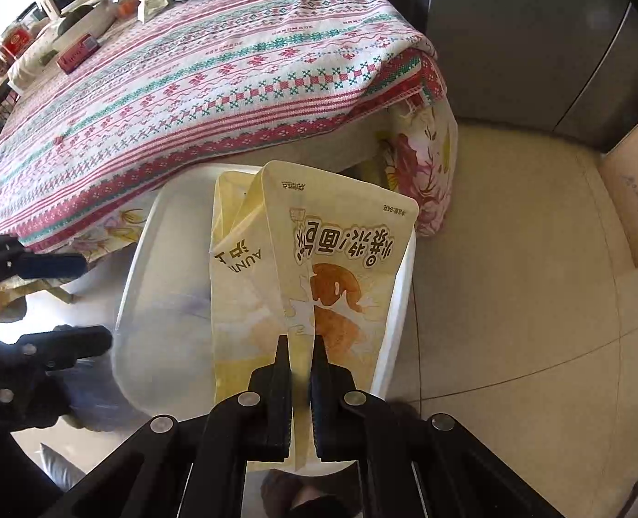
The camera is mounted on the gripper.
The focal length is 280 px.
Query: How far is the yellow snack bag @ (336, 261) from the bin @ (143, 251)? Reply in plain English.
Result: About 19.1 cm.
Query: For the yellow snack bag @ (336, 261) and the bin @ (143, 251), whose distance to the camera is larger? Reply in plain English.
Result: The bin is more distant.
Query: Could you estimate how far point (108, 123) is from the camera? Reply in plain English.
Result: Roughly 20.6 cm.
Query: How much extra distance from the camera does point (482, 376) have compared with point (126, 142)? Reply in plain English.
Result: Something like 21.4 cm.
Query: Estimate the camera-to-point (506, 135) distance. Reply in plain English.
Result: It's about 51.4 cm away.
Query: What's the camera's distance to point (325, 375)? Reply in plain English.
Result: Maybe 8.9 cm.
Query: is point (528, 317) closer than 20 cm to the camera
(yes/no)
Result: no
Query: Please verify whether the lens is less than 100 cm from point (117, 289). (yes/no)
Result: yes
